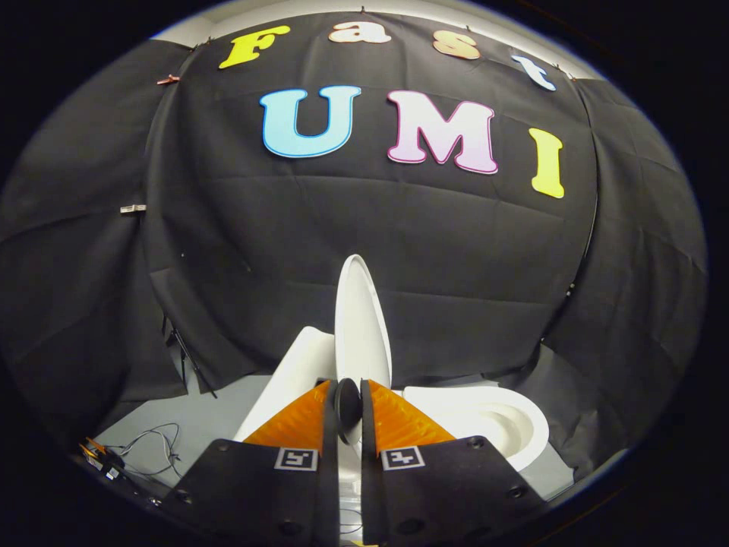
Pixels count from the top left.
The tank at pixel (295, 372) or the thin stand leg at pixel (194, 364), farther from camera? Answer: the thin stand leg
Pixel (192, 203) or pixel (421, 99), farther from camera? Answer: pixel (192, 203)
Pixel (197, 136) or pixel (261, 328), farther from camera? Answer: pixel (261, 328)
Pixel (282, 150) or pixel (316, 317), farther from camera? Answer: pixel (316, 317)
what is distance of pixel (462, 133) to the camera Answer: around 0.625m
